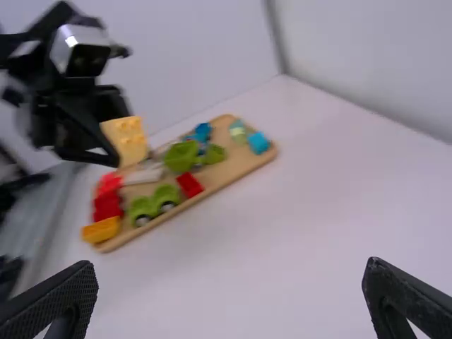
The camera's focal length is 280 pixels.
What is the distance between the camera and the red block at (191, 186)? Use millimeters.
489 mm
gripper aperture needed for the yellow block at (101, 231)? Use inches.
1.3 in
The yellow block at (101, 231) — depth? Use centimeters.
46.4 cm
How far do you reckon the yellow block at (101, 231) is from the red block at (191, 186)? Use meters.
0.167 m
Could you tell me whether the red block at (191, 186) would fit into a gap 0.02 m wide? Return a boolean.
false
